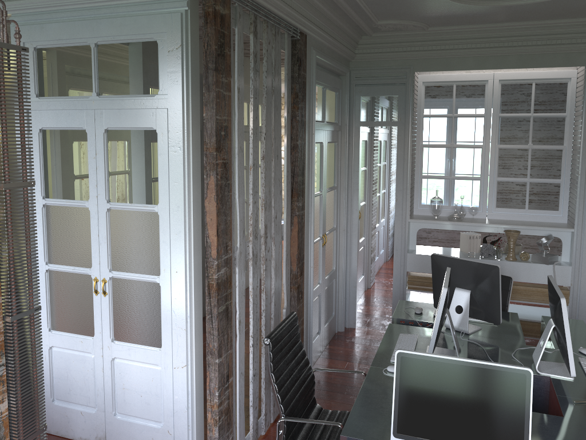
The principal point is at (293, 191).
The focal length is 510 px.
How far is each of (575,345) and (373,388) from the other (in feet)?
4.85

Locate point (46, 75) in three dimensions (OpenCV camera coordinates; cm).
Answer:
(-155, -73, 318)

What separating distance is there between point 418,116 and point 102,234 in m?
3.46

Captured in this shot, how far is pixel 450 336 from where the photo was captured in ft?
10.9

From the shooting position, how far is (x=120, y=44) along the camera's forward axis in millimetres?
2974

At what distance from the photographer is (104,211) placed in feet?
10.2

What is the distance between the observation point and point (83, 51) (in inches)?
121

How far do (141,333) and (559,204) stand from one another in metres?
4.04

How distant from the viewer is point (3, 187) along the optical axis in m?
1.45

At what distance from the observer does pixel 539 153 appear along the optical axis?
4974 mm

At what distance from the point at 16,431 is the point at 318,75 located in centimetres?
336

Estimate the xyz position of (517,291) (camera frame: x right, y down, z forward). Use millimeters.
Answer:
(2139, 956, 4837)

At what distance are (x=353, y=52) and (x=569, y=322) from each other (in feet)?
9.73

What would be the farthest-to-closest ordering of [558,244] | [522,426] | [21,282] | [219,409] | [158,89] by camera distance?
[558,244], [158,89], [219,409], [522,426], [21,282]

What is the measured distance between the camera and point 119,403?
324 centimetres

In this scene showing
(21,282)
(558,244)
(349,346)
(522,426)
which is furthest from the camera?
(558,244)

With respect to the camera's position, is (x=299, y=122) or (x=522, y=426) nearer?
(x=522, y=426)

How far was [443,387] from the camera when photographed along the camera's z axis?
6.18ft

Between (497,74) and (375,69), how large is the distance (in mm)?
1203

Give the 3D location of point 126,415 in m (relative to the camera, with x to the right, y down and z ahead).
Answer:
(-1.07, 1.43, 3.24)

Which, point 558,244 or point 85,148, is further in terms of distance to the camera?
point 558,244

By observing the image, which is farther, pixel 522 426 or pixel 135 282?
pixel 135 282

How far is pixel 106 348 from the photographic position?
3.21 meters
